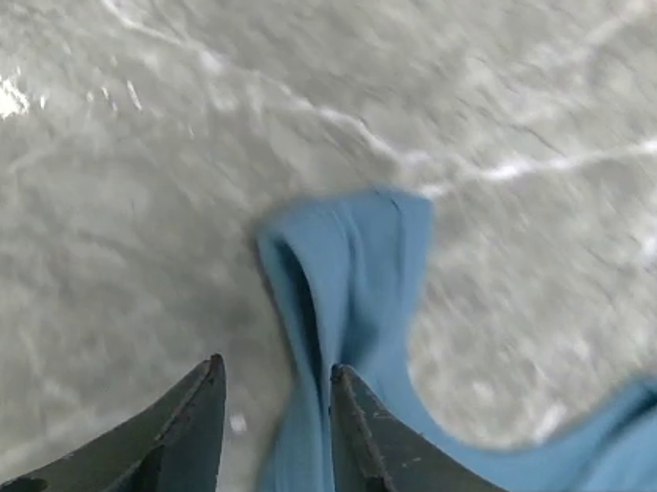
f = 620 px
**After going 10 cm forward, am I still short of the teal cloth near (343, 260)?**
No.

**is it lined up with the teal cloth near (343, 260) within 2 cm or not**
No.

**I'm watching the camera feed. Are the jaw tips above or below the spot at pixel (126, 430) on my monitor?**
Above.

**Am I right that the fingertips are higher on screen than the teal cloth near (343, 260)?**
No.

